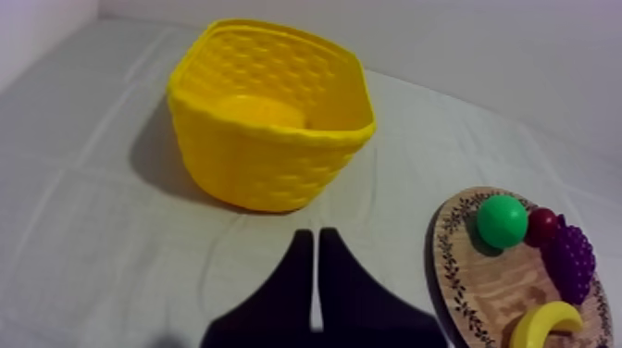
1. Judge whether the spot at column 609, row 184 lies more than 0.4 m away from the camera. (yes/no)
yes
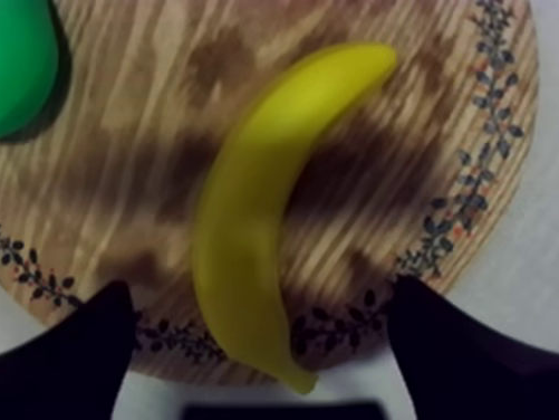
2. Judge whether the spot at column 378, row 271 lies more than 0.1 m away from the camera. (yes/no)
yes
